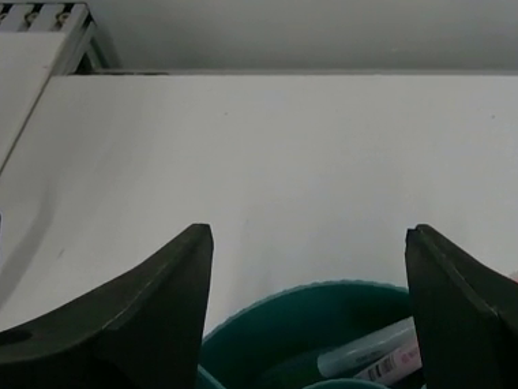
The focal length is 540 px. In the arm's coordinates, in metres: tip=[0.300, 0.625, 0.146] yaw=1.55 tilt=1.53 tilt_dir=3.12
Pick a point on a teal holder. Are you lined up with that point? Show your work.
Teal holder: at (296, 320)
Spot straight below the gripper: (321, 352)
Gap right in the image ≈ -0.010 m
Gap up in the image ≈ 0.010 m
Image right, in the arm's axes = (cos(yaw), sin(yaw)) = (cos(1.55), sin(1.55)) = (0.021, 1.000)
Image up, in the arm's axes = (-sin(yaw), cos(yaw)) = (-1.000, 0.021)
Move = gap right × image right + gap up × image up = -0.010 × (0.021, 1.000) + 0.010 × (-1.000, 0.021) = (-0.010, -0.010) m
Goal = tip + move = (0.300, 0.625) + (-0.010, -0.010) = (0.290, 0.615) m
Length of the move = √((-0.010)² + (-0.010)²) = 0.014 m
Lined up (within 0.02 m)? 0.014 < 0.02, so yes
